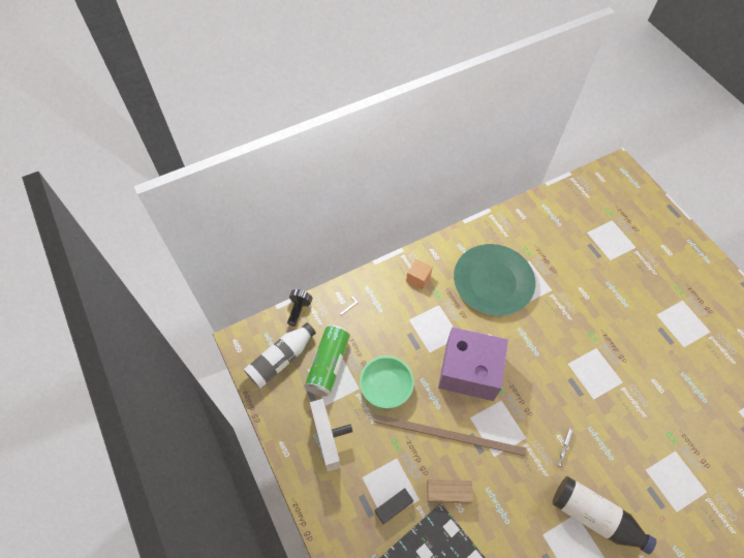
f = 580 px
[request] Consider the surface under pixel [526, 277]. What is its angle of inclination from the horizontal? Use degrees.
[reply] 18°
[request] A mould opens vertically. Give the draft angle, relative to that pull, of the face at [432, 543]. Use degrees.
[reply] 90°
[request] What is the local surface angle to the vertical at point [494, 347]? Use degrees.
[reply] 90°
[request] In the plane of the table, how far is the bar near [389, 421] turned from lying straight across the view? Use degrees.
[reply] 13°
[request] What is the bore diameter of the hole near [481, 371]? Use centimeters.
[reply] 2.4 centimetres
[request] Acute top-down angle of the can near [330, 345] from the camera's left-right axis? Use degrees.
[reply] 74°
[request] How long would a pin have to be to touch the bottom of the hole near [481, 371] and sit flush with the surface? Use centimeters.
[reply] 0.8 centimetres
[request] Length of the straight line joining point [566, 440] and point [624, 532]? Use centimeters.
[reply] 17.9 centimetres
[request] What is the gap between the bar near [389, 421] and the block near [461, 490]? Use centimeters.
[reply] 7.0 centimetres
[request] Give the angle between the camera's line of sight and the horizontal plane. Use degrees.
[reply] 61°
